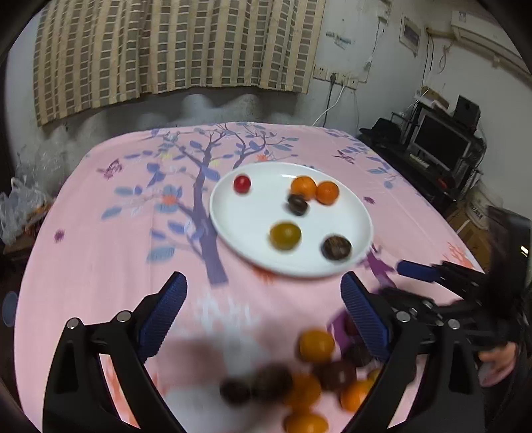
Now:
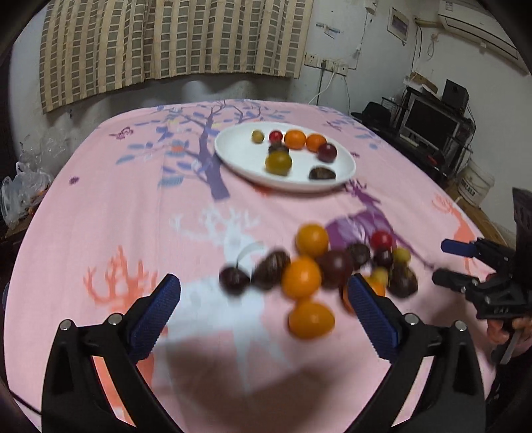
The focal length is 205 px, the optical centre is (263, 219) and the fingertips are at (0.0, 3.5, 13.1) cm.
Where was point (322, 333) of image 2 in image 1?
out of view
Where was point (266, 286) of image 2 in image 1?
[266, 402]
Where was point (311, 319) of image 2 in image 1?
[307, 429]
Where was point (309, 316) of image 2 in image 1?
[305, 426]
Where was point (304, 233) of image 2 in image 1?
[308, 341]
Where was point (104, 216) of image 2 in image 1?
[93, 296]
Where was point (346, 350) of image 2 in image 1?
out of view
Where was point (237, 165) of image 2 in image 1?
[234, 241]
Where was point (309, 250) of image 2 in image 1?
[312, 358]
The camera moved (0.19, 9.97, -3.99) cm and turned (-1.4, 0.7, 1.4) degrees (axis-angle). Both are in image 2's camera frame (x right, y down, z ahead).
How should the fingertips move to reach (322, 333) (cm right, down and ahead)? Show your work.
Same point in image 1: out of view, so can't triangulate
Depth by eye ≈ 14.2 cm
Right of the camera ≈ 4.8 cm
Down from the camera ≈ 9.3 cm
Offset = (right, down, depth) − fingertips = (4.8, 9.3, 14.2) − (0.0, 3.5, 13.1) = (4.8, 5.8, 1.1) cm
Between the fingers? no
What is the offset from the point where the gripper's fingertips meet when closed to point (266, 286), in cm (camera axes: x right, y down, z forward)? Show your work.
Same point in image 1: (266, 402)
Lens distortion: too large to triangulate
Depth by eye ≈ 17.2 cm
Right of the camera ≈ 0.3 cm
Down from the camera ≈ 5.9 cm
Offset = (right, down, depth) − fingertips = (0.3, 5.9, 17.2) − (0.0, 3.5, 13.1) = (0.3, 2.4, 4.1) cm
Between the fingers? no
